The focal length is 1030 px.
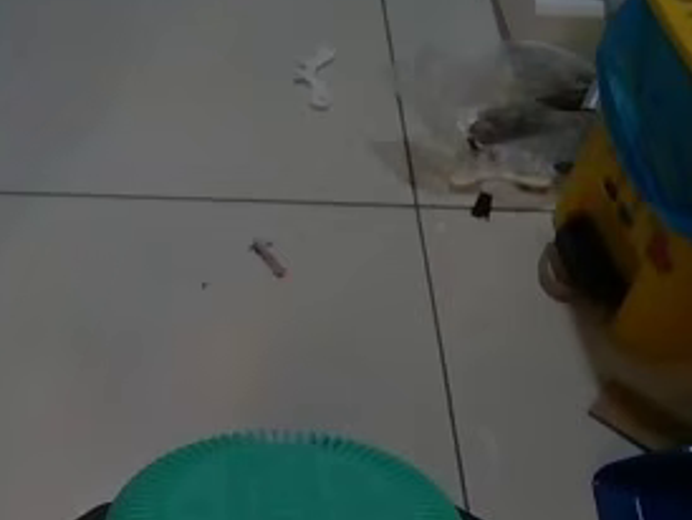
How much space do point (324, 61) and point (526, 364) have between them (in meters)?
0.410

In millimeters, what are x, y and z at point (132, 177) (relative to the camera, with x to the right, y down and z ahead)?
(-211, -81, 1000)

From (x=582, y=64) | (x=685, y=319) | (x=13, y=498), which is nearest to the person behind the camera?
(x=13, y=498)

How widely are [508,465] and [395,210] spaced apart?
283 millimetres

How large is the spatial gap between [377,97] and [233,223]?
242mm

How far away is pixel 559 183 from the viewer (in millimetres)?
1091

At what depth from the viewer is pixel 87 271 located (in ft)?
3.030

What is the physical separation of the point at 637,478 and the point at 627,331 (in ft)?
0.478

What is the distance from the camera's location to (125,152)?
1.019 m

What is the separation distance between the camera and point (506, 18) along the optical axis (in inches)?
47.46

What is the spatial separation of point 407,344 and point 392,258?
0.097 meters

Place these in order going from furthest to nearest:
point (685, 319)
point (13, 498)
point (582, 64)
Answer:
1. point (582, 64)
2. point (685, 319)
3. point (13, 498)

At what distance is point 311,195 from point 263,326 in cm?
16.7

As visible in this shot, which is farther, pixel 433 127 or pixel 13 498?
pixel 433 127

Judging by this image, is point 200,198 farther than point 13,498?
Yes

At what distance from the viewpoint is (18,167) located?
3.212 ft

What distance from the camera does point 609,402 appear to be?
95.4cm

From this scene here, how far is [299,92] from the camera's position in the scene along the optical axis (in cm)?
111.7

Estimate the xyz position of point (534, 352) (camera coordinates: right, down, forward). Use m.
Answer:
(0.168, 0.086, 0.973)

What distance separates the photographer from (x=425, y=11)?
1.233 m

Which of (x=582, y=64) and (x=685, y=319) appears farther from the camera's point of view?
(x=582, y=64)

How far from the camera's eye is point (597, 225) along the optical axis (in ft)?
3.327

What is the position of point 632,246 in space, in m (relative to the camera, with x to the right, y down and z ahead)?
(0.243, -0.010, 0.945)
